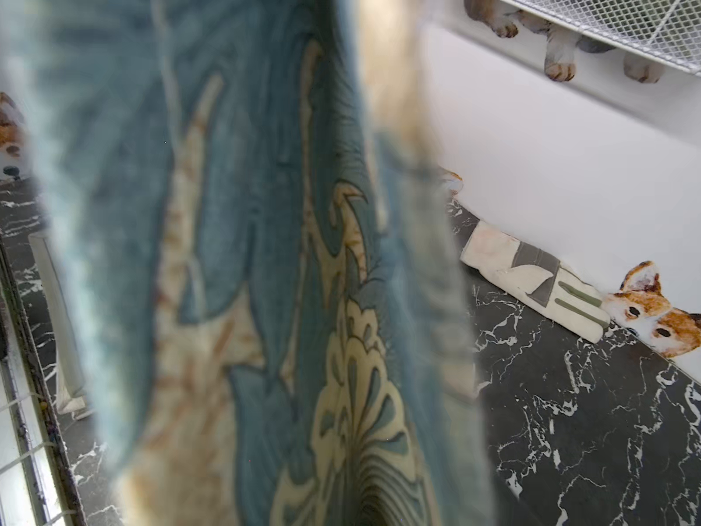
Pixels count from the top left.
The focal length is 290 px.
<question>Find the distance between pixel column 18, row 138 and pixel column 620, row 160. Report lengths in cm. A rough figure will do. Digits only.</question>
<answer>103</answer>
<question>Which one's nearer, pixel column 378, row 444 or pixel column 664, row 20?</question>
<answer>pixel column 378, row 444</answer>
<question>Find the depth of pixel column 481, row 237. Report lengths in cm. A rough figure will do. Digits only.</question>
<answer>57</answer>
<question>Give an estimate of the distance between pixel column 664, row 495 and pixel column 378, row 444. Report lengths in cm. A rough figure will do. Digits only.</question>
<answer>51</answer>
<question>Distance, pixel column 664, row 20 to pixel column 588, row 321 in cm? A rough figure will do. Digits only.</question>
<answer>38</answer>
